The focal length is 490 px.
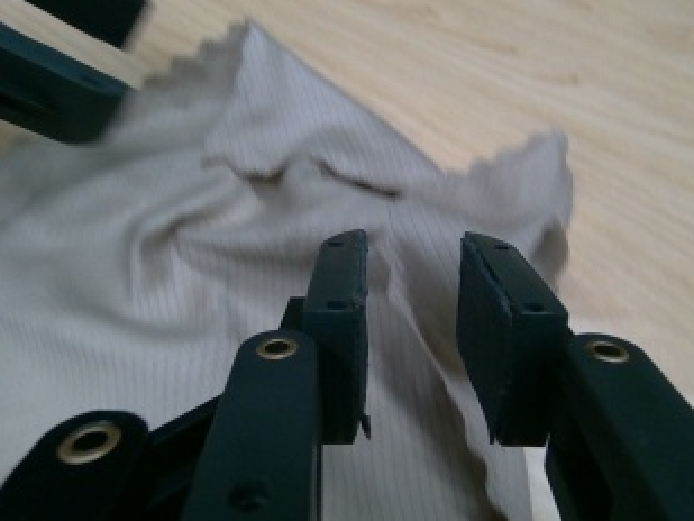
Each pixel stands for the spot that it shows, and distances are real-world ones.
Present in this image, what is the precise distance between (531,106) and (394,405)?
147 mm

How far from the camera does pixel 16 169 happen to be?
0.627ft

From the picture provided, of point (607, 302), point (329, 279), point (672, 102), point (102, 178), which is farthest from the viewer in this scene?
point (672, 102)

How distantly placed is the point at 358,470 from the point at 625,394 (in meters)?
0.083

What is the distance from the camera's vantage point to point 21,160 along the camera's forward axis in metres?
0.193

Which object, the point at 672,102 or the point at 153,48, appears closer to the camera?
the point at 672,102

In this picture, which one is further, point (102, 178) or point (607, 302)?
point (102, 178)

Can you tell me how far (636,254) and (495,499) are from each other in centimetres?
10.6

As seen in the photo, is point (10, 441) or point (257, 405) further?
point (10, 441)

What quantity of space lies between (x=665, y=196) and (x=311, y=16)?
0.606ft

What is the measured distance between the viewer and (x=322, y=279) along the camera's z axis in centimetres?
8.3

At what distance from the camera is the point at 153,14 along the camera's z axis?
251 mm

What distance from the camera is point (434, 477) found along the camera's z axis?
0.125 m

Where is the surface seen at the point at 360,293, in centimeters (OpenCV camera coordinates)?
(0.2, 0.5, 8.0)

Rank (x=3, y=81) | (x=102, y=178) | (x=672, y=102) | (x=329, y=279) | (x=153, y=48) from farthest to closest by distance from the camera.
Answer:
(x=153, y=48)
(x=672, y=102)
(x=102, y=178)
(x=3, y=81)
(x=329, y=279)

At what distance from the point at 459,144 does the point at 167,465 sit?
16.9cm

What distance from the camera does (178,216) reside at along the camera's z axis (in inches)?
6.73

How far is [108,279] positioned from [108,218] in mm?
25

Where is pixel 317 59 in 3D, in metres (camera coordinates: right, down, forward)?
(-0.013, -0.094, 0.229)

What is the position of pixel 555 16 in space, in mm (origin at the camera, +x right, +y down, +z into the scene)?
(108, -125, 243)

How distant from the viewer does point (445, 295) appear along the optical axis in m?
0.132

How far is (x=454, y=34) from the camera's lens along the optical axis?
0.237m

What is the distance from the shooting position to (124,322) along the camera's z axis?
0.508 ft
